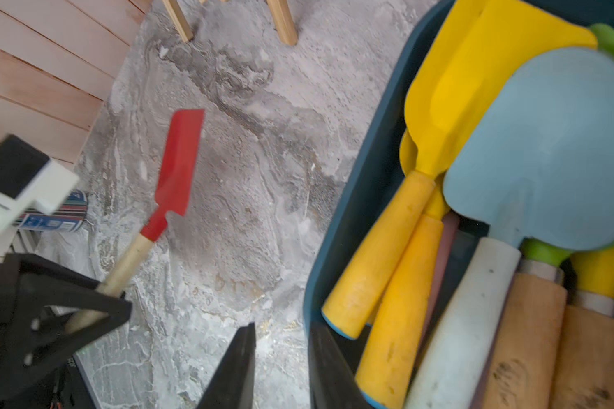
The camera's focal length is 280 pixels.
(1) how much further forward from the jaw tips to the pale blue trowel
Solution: About 0.070 metres.
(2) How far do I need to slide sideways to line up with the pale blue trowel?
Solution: Right: 0.133 metres.
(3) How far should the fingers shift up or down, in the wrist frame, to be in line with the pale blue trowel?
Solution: Up: 0.025 metres.
